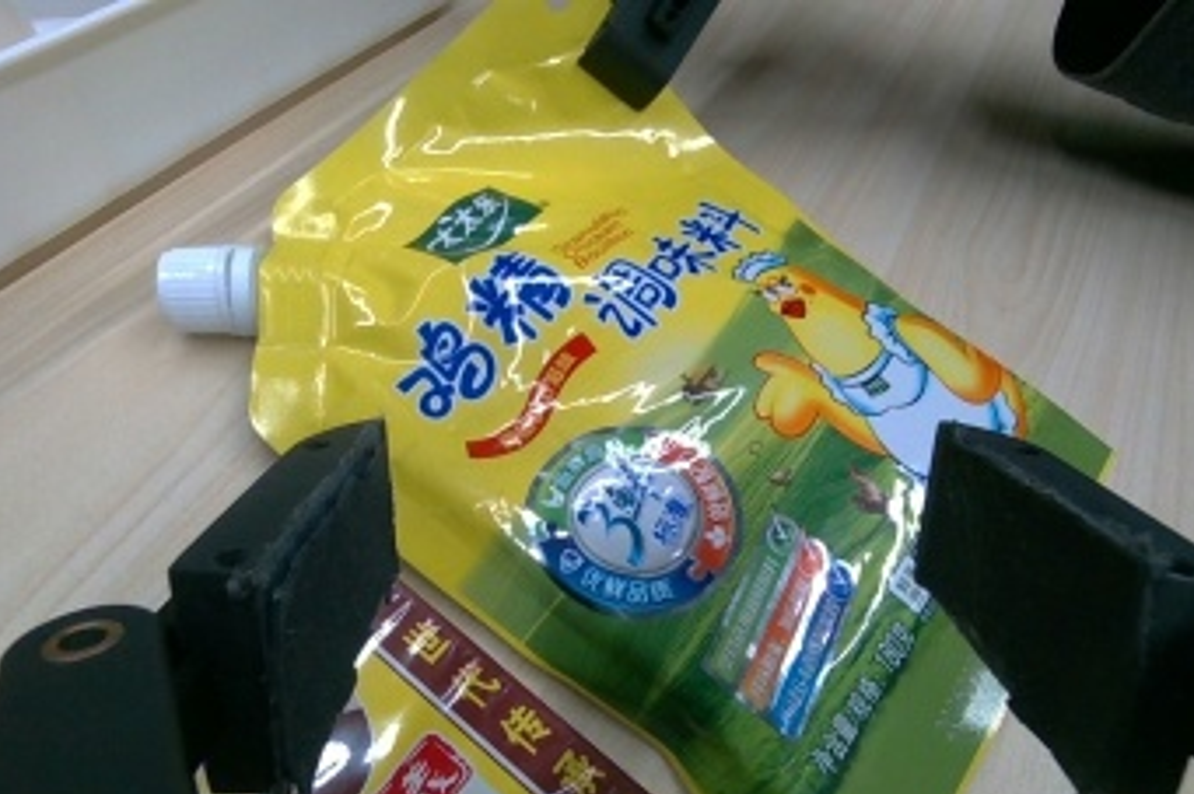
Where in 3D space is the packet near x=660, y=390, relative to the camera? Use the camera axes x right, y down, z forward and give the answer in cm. (1.5, -0.7, 16.9)
